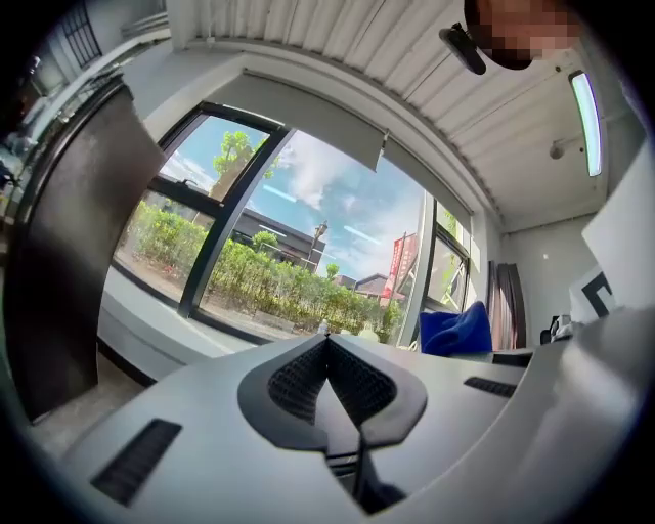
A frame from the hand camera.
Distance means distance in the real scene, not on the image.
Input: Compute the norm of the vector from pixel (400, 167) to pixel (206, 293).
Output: Roughly 195.6 cm.
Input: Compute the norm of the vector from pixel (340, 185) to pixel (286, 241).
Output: Roughly 64.5 cm.
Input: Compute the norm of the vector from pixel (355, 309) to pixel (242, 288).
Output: Roughly 84.2 cm.
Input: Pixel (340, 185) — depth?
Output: Roughly 119.9 cm.
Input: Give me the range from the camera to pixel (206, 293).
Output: Roughly 80.4 cm.
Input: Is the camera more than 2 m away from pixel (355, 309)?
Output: No.
